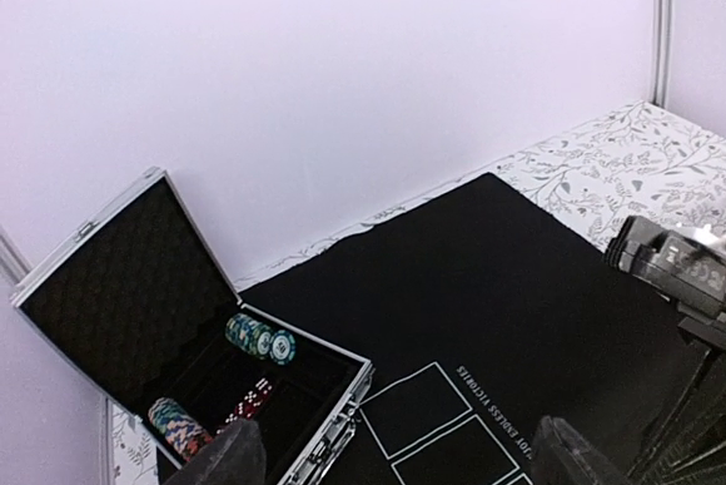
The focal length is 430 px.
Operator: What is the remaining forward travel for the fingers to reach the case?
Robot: Roughly 25.4 cm.
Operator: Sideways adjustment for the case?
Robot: Left by 27.8 cm.
